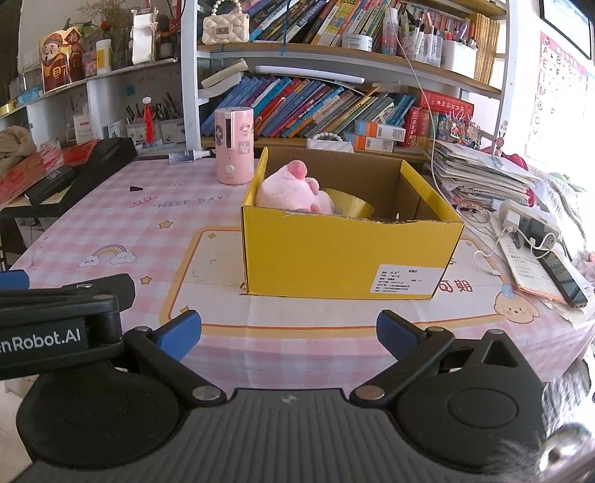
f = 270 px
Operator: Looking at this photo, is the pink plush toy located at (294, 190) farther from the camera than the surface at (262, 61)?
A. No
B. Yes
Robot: A
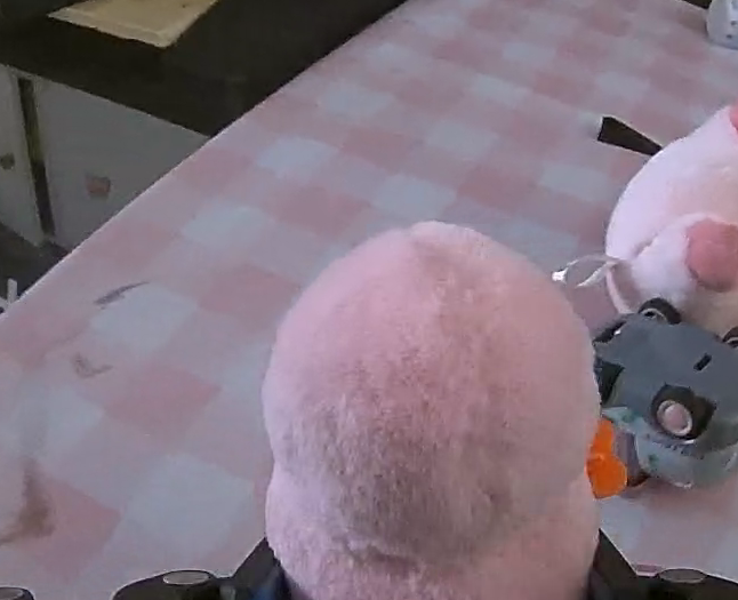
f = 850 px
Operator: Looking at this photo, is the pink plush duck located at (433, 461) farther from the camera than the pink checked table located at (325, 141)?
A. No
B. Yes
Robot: A
